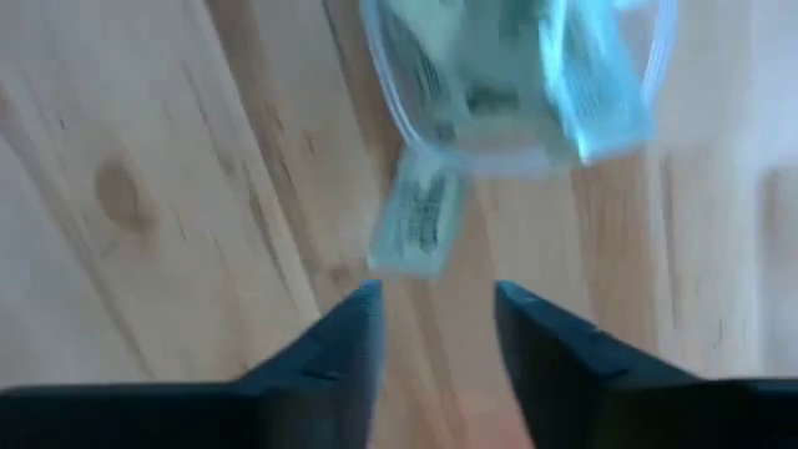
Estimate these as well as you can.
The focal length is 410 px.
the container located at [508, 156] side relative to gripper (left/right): Right
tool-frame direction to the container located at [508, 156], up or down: Up
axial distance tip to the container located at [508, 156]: 8.2 cm
